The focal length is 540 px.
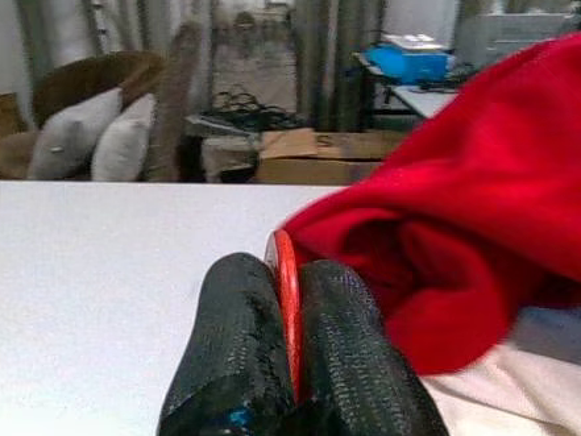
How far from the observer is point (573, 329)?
18.0 centimetres

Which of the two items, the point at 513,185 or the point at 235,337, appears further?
the point at 513,185

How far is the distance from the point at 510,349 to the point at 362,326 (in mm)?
129

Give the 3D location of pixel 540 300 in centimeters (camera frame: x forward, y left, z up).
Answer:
(18.5, -8.4, -2.8)

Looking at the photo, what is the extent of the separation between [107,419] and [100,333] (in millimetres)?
87

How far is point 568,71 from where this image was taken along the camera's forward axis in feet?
0.592

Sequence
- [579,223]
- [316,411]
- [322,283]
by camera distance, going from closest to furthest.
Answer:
[316,411] → [322,283] → [579,223]

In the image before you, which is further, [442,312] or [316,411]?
[442,312]

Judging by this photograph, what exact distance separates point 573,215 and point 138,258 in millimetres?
397

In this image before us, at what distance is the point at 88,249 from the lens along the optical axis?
498mm

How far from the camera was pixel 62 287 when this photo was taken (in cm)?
43.2

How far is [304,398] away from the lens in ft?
0.213

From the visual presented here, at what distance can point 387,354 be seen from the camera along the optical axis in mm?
67

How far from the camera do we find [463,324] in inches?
6.98

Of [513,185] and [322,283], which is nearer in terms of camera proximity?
[322,283]

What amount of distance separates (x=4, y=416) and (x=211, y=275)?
11.36 inches

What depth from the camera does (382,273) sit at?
0.624 ft

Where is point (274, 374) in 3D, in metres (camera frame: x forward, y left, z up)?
(0.062, 0.002, -0.019)

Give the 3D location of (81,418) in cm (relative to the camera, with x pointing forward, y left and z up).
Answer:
(30.2, 12.6, -12.1)

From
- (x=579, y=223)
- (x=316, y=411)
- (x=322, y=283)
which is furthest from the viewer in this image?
(x=579, y=223)

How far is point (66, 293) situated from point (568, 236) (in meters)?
0.384

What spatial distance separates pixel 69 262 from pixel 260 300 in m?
0.445

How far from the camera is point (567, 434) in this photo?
16.6cm
